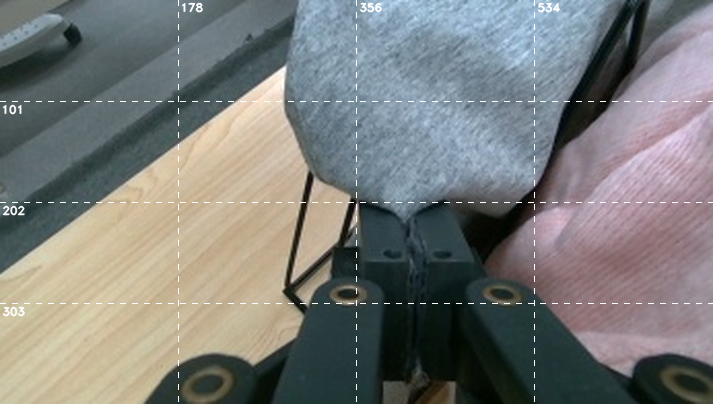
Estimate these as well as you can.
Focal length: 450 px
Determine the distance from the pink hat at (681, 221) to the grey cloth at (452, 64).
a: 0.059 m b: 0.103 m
a
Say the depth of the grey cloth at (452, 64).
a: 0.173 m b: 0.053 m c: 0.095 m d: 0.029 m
c
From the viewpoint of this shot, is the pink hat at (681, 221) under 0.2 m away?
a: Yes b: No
a
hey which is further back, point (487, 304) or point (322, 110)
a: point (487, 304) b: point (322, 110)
b
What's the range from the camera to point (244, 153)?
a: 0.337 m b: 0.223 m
a
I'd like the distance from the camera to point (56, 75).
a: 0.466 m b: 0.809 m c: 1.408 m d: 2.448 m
c
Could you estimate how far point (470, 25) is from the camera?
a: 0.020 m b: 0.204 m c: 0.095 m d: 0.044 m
c
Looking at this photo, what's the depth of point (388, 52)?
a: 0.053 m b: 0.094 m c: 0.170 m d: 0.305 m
b
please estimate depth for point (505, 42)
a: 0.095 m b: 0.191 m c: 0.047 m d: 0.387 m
a
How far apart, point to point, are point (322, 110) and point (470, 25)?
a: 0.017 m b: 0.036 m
b
